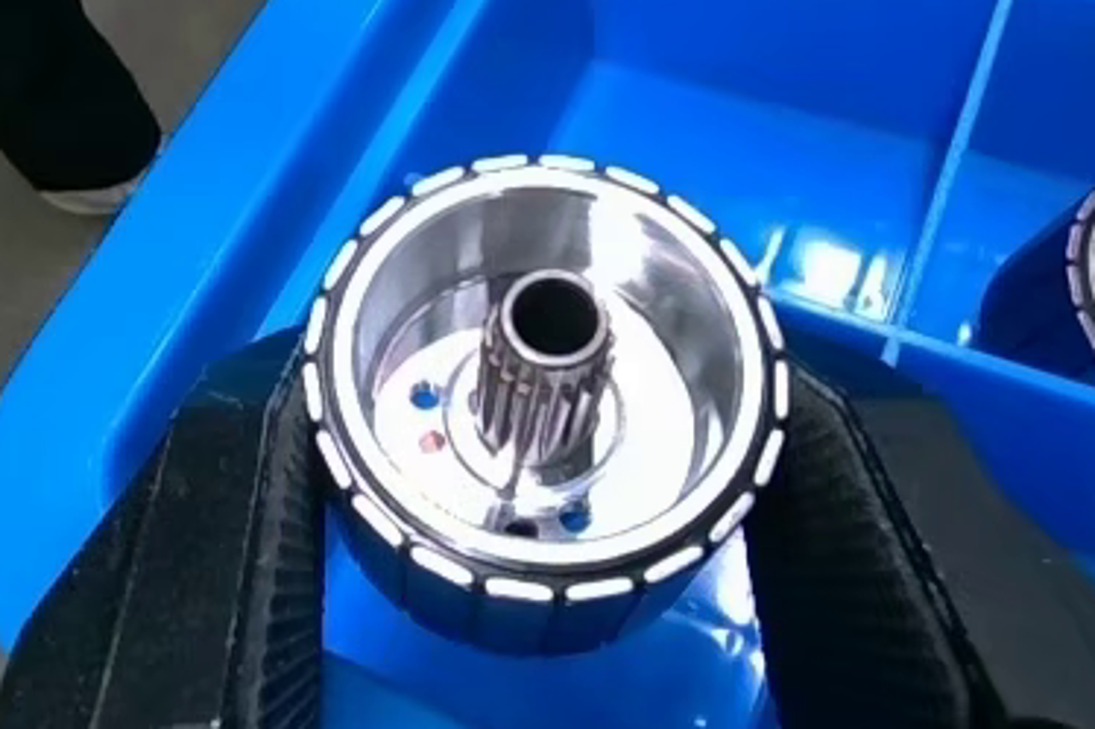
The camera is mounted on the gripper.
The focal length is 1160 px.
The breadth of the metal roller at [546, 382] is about 1.3 inches.
